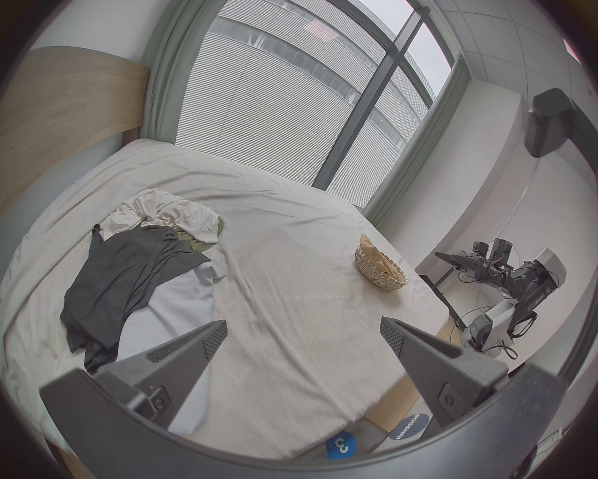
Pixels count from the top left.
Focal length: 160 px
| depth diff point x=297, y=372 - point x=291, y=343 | -0.048m |
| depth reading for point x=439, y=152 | 1.503m |
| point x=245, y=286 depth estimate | 0.396m |
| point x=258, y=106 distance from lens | 1.022m |
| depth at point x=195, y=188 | 0.594m |
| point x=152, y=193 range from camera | 0.361m |
